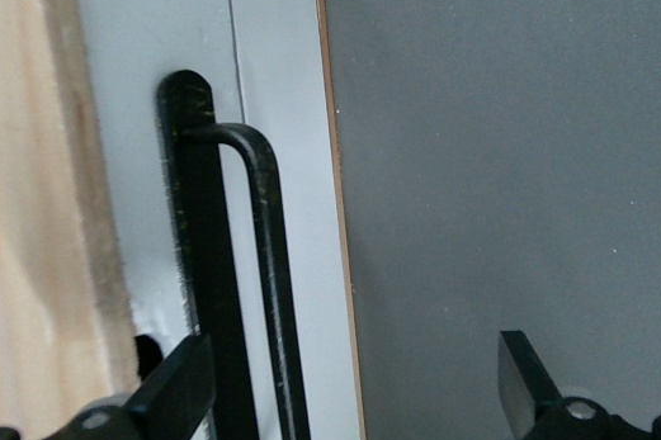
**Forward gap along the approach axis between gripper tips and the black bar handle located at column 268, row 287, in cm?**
The black bar handle located at column 268, row 287: 2.5 centimetres.

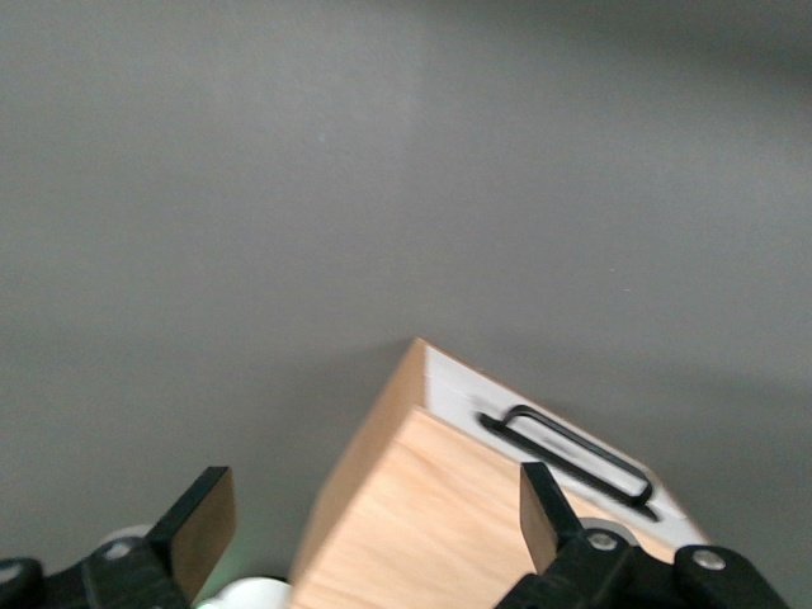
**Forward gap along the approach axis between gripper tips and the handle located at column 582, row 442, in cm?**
The handle located at column 582, row 442: 28.0 centimetres.

